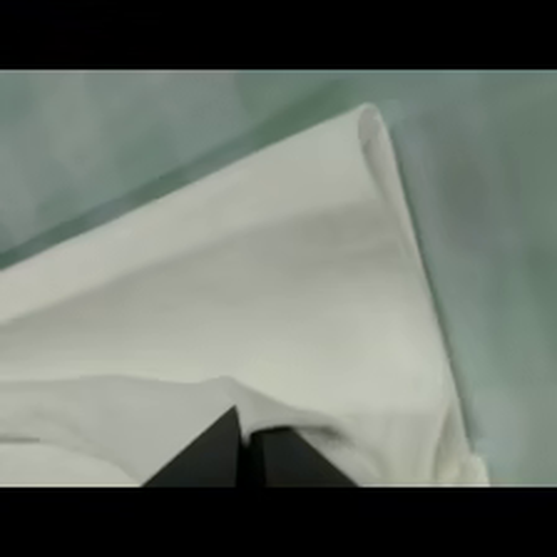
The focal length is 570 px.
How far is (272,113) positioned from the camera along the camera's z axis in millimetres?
198

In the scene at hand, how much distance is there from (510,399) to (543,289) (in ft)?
0.13

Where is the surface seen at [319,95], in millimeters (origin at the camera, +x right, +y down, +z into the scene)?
(25, -69, 185)

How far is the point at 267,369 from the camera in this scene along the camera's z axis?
237 mm

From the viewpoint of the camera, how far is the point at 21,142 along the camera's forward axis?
29.9 centimetres

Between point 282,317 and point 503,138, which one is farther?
point 282,317

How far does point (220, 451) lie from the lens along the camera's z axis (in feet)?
0.50

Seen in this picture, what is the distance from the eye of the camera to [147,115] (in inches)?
9.22

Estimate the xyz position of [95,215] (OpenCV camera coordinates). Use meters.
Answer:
(-0.072, -0.047, 0.283)

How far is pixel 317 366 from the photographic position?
223mm

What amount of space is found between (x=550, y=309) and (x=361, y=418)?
7.7 centimetres

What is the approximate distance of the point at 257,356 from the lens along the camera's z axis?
9.40 inches

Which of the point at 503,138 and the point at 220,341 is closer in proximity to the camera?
the point at 503,138

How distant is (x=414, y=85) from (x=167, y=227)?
0.391 feet

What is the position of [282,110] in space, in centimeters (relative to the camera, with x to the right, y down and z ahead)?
(1.4, -6.8, 19.5)

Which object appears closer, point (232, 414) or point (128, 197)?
point (232, 414)

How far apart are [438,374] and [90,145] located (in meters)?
0.18

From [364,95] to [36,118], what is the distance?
17.6cm

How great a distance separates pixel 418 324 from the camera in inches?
7.74

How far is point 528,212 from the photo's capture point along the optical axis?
16.1cm

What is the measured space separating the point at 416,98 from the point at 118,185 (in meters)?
0.14
